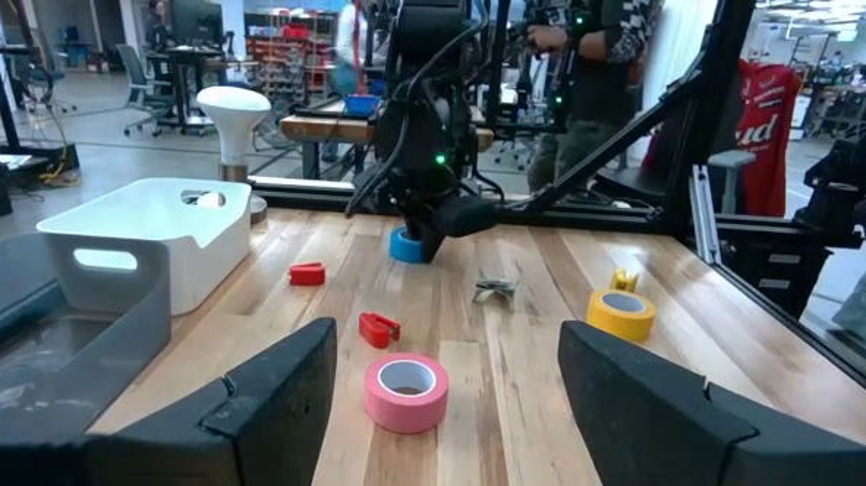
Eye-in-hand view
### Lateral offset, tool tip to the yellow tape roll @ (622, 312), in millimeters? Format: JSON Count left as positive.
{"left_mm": -185}

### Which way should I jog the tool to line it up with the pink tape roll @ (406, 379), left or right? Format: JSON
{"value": "left"}

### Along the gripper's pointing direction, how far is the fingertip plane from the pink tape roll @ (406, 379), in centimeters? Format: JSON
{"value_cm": 20.2}

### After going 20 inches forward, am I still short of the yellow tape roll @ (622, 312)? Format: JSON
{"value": false}

